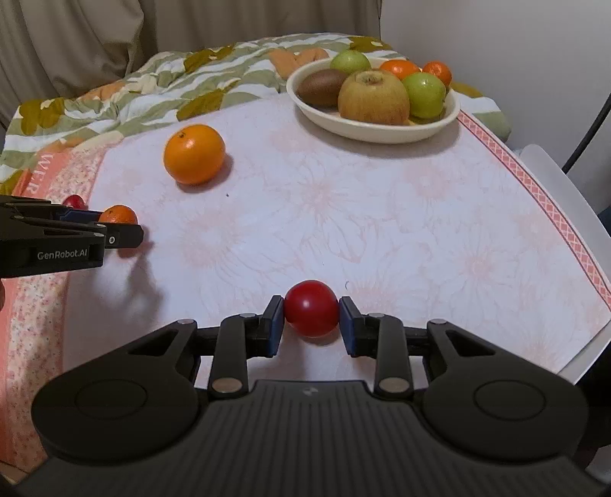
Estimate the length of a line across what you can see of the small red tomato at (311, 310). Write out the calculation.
True span ≈ 2.9 cm
Edges: (311, 280), (311, 337)
Apparent span = 337 − 280 = 57 px
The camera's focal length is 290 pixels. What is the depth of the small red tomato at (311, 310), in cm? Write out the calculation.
Depth = focal length × true span ÷ apparent span = 290 × 2.9 ÷ 57 = 14.8 cm
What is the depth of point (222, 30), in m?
1.082
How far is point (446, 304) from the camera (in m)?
0.173
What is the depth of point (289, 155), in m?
0.267
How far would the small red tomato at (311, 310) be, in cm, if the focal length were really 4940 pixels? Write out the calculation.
Depth = focal length × true span ÷ apparent span = 4940 × 2.9 ÷ 57 = 251.3 cm
